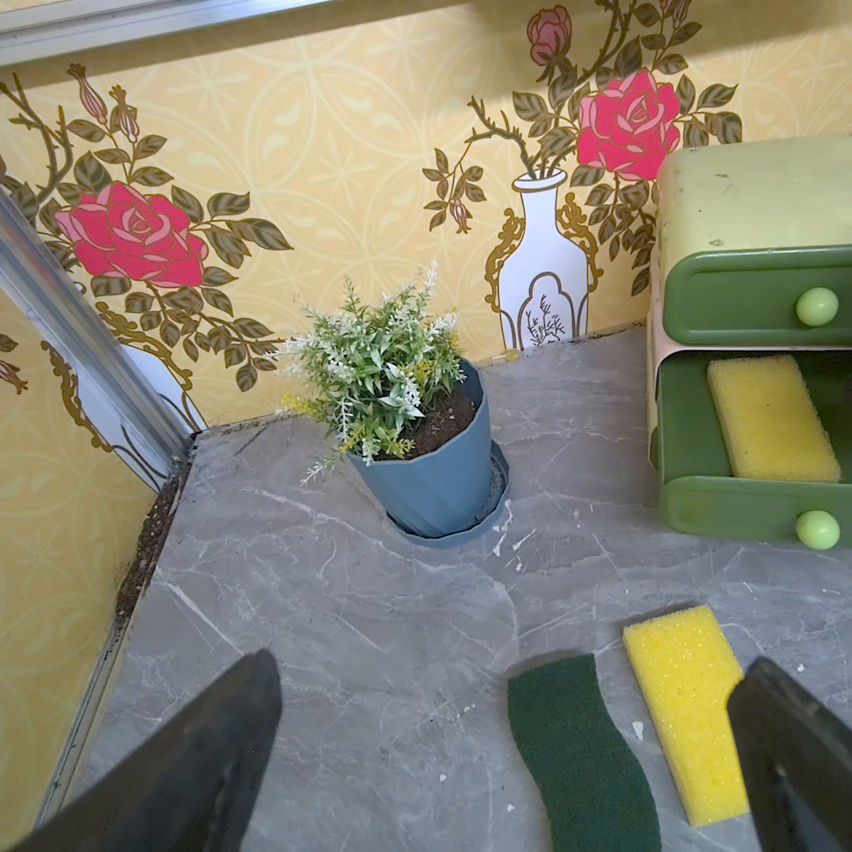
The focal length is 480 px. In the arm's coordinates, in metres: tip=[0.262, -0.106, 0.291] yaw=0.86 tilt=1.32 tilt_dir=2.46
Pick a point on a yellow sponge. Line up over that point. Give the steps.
Yellow sponge: at (689, 672)
Where the gripper would land: below the picture
Offset right in the picture ≈ 0.104 m
Offset up in the picture ≈ 0.103 m
Picture right, in the arm's axes = (cos(yaw), sin(yaw)) = (cos(0.86), sin(0.86)) = (0.652, 0.758)
Picture up, in the arm's axes = (-sin(yaw), cos(yaw)) = (-0.758, 0.652)
Move = offset right × picture right + offset up × picture up = 0.104 × (0.652, 0.758) + 0.103 × (-0.758, 0.652) = (-0.010, 0.146) m
Goal = tip + move = (0.262, -0.106) + (-0.010, 0.146) = (0.252, 0.040) m
Distance to move = √((-0.010)² + 0.146²) = 0.146 m
Lined up before the move (within 0.02 m)? 0.146 ≥ 0.02, so no
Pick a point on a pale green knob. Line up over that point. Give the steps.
Pale green knob: at (816, 306)
Where the gripper would land: below the picture
Offset right in the picture ≈ 0.198 m
Offset up in the picture ≈ 0.234 m
Picture right, in the arm's axes = (cos(yaw), sin(yaw)) = (cos(0.86), sin(0.86)) = (0.652, 0.758)
Picture up, in the arm's axes = (-sin(yaw), cos(yaw)) = (-0.758, 0.652)
Move = offset right × picture right + offset up × picture up = 0.198 × (0.652, 0.758) + 0.234 × (-0.758, 0.652) = (-0.048, 0.303) m
Goal = tip + move = (0.262, -0.106) + (-0.048, 0.303) = (0.214, 0.197) m
Distance to move = √((-0.048)² + 0.303²) = 0.307 m
Lined up before the move (within 0.02 m)? 0.307 ≥ 0.02, so no
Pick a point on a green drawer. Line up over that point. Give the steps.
Green drawer: at (731, 294)
Where the gripper would land: below the picture
Offset right in the picture ≈ 0.152 m
Offset up in the picture ≈ 0.255 m
Picture right, in the arm's axes = (cos(yaw), sin(yaw)) = (cos(0.86), sin(0.86)) = (0.652, 0.758)
Picture up, in the arm's axes = (-sin(yaw), cos(yaw)) = (-0.758, 0.652)
Move = offset right × picture right + offset up × picture up = 0.152 × (0.652, 0.758) + 0.255 × (-0.758, 0.652) = (-0.094, 0.281) m
Goal = tip + move = (0.262, -0.106) + (-0.094, 0.281) = (0.168, 0.175) m
Distance to move = √((-0.094)² + 0.281²) = 0.296 m
Lined up before the move (within 0.02 m)? 0.296 ≥ 0.02, so no
